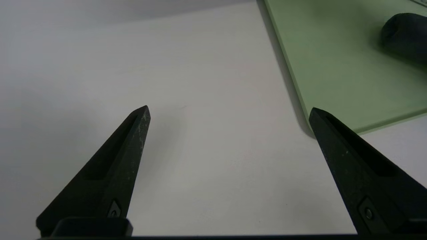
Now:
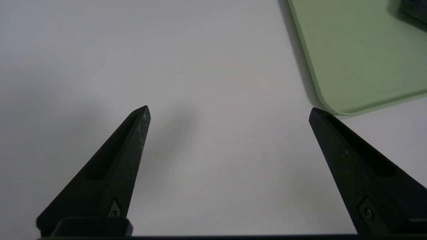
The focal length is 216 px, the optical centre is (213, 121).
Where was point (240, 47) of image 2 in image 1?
[237, 81]
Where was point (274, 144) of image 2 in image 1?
[270, 169]
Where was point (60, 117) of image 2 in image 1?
[79, 150]
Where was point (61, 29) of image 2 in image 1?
[80, 71]
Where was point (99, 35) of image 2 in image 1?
[113, 76]
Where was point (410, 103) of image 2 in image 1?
[395, 127]
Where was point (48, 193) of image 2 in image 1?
hidden
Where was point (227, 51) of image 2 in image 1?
[225, 85]
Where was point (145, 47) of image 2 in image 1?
[153, 85]
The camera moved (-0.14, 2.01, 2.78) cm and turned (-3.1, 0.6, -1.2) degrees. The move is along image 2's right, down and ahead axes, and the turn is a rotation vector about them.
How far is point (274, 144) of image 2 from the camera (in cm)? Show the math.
Match in image 1: (270, 169)
Lens distortion: small
With the camera's turn undone = (270, 169) rotated by (3.1, -0.6, 1.2) degrees = (266, 158)
Disparity in y = 158 − 144 = 14 px
Pixels from centre = 158 − 121 = 37 px
Depth = (focal length × move down − pixels from centre × move ahead) ÷ disparity = (216 × 2.01 − 37 × 2.78) ÷ 14 = (434.16 − 102.86) ÷ 14 = 331.3 ÷ 14 = 23.7 cm
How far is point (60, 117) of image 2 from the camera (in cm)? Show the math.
Match in image 1: (79, 150)
Lens distortion: small
With the camera's turn undone = (79, 150) rotated by (3.1, -0.6, 1.2) degrees = (76, 135)
Disparity in y = 135 − 117 = 18 px
Pixels from centre = 135 − 121 = 14 px
Depth = (focal length × move down − pixels from centre × move ahead) ÷ disparity = (216 × 2.01 − 14 × 2.78) ÷ 18 = (434.16 − 38.92) ÷ 18 = 395.24 ÷ 18 = 22.0 cm
